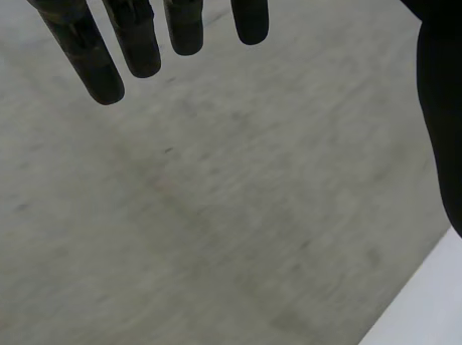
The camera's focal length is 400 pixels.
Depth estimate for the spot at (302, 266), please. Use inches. 24.1in.
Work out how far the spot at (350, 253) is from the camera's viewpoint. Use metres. 0.633m.
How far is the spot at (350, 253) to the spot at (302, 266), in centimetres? 8.8cm.
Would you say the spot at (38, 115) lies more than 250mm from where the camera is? Yes.
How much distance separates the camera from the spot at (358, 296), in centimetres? 61.3cm.
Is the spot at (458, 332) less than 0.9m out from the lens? Yes.
